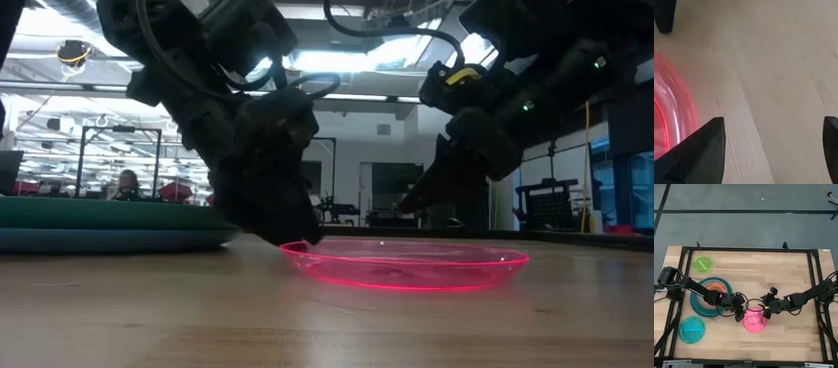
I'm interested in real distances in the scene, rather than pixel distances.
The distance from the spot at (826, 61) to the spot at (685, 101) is 3.9 in.
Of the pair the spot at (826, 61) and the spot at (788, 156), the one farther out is the spot at (826, 61).
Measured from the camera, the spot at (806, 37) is 7.6 in away.
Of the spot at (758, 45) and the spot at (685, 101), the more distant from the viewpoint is the spot at (758, 45).
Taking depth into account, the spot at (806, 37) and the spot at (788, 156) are 3.5 in apart.
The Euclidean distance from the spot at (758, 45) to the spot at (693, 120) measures 2.7 in.
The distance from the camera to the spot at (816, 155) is 6.0 in.
